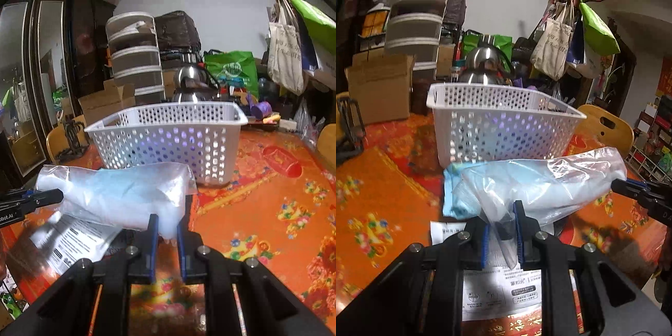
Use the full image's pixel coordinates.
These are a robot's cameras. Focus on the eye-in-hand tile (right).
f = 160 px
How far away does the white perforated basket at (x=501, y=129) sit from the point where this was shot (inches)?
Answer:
9.0 in
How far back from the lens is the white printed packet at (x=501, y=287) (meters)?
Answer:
0.123 m
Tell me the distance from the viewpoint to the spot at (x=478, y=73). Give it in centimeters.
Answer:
43.4 cm
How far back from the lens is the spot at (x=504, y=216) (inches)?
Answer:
4.6 in
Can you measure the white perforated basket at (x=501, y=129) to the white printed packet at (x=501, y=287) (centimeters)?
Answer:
20.3 cm
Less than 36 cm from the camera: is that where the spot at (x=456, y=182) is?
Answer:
yes
